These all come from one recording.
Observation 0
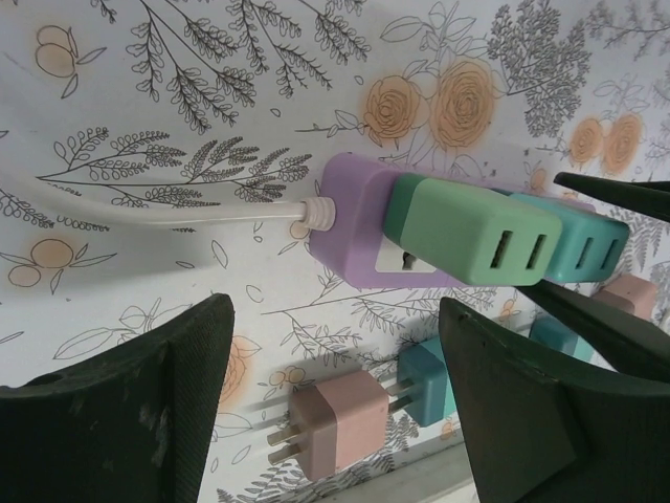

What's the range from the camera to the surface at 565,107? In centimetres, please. 22.9 cm
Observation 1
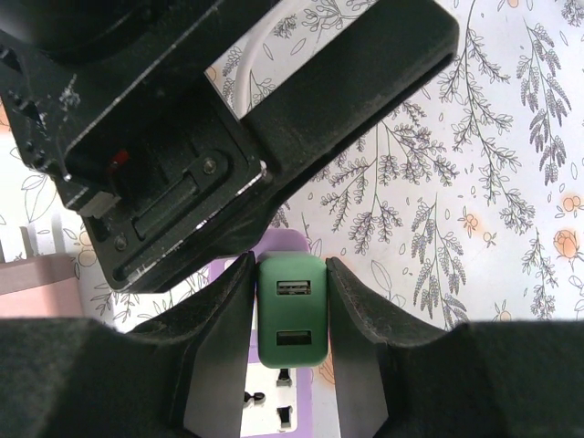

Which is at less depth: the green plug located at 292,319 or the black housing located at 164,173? the black housing
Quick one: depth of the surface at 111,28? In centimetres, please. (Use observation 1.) 7.1 cm
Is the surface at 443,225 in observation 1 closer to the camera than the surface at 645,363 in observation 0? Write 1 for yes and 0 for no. 0
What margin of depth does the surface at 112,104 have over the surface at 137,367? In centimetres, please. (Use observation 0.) 4.8 cm
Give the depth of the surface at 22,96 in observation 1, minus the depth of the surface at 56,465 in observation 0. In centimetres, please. 3.1 cm
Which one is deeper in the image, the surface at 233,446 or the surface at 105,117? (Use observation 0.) the surface at 233,446
